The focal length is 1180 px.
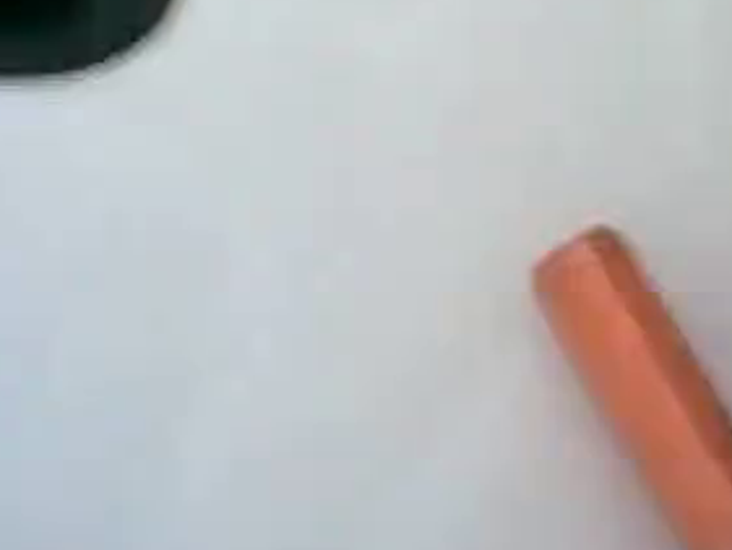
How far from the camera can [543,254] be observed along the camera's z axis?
0.752 feet

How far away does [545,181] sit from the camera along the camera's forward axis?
0.227 metres

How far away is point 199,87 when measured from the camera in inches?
9.07

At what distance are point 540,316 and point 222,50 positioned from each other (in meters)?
0.080

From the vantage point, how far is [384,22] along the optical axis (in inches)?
8.78

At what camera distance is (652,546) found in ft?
0.795

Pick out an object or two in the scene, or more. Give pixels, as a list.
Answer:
- bolt (717, 483)

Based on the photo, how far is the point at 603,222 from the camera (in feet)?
0.746

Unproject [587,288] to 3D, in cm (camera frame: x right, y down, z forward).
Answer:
(4.1, 0.3, 21.6)

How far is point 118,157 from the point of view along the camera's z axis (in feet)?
0.773

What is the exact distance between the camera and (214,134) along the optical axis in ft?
0.764

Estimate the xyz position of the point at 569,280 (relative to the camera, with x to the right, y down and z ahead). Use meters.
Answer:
(0.038, 0.001, 0.218)
